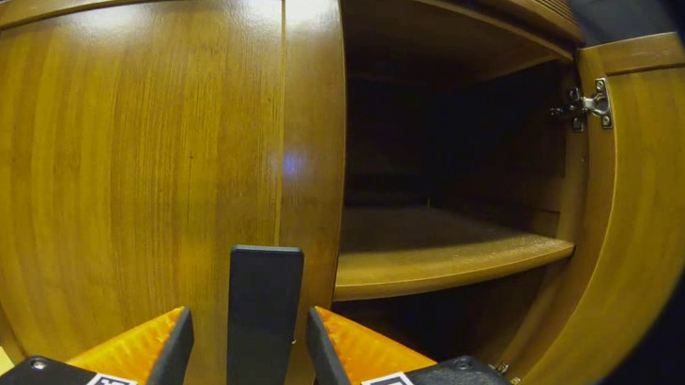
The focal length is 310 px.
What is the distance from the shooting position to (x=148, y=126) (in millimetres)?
122

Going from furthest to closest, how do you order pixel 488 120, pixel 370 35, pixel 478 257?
1. pixel 488 120
2. pixel 370 35
3. pixel 478 257

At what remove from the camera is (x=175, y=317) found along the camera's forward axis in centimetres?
10.6

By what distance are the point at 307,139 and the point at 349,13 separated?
0.483 ft

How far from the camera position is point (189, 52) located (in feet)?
0.40

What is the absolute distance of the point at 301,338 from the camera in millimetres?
144

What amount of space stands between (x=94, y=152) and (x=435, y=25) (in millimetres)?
278

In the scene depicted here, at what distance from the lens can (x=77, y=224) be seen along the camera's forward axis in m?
0.12

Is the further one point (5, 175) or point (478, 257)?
point (478, 257)

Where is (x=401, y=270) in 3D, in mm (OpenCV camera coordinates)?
(43, 61, 203)

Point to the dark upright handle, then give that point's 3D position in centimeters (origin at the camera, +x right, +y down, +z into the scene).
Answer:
(264, 329), at (-2.9, 6.7, 11.4)

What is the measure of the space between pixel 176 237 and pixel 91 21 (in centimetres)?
15.5

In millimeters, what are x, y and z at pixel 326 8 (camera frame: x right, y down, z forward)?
(-2, -115, 140)

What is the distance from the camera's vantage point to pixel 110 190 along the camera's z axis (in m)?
0.12

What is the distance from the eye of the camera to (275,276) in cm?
11.4

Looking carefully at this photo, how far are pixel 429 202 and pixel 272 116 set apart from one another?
0.48m

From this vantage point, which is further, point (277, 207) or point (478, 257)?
point (478, 257)

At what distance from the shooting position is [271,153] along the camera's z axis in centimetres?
14.3
